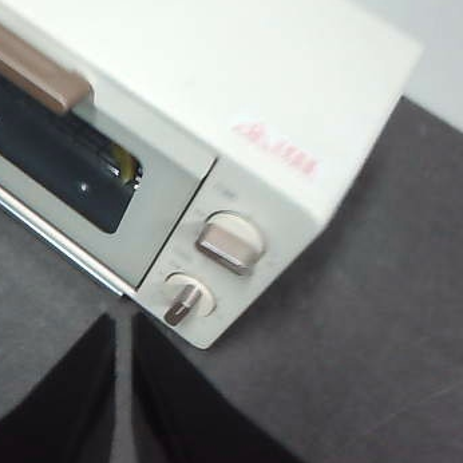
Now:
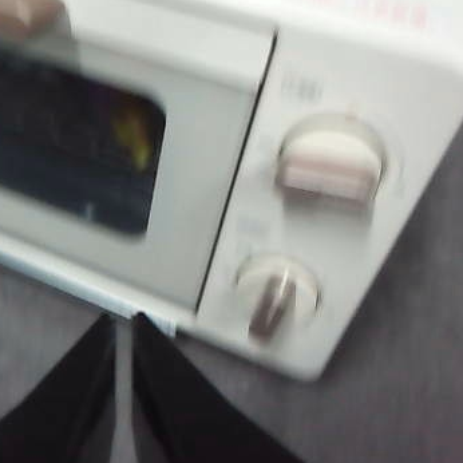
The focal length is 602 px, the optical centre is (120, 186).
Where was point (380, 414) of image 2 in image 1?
[246, 381]
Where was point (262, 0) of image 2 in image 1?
[213, 135]
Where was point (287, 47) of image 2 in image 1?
[221, 167]
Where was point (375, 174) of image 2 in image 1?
[258, 252]
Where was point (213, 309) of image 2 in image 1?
[147, 292]
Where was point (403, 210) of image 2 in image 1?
[271, 277]
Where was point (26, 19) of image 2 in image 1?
[62, 105]
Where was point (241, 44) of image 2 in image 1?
[195, 155]
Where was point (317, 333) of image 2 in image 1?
[211, 326]
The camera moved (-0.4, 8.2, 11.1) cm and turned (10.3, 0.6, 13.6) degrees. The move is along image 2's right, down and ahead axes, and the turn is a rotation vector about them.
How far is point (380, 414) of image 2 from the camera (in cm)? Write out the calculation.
Match in image 1: (246, 381)
Lens distortion: small
With the camera's turn undone = (246, 381) rotated by (-10.3, -0.6, -13.6) degrees = (307, 469)
Shift in x = 307 − 380 = -73 px
Pixels from centre = 307 − 120 = 187 px
Depth = (focal length × move right − pixels from centre × move ahead) ÷ shift = (602 × (-0.4) − 187 × 11.1) ÷ (-73) = (-240.8 − 2075.7) ÷ (-73) = -2316.5 ÷ (-73) = 31.7 cm
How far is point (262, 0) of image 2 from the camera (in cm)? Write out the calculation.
Match in image 1: (213, 135)
Lens distortion: small
With the camera's turn undone = (213, 135) rotated by (-10.3, -0.6, -13.6) degrees = (205, 223)
Shift in y = 223 − 0 = 223 px
Pixels from centre = 223 − 186 = 37 px
Depth = (focal length × move down − pixels from centre × move ahead) ÷ shift = (602 × 8.2 − 37 × 11.1) ÷ 223 = (4936.4 − 410.7) ÷ 223 = 4525.7 ÷ 223 = 20.3 cm
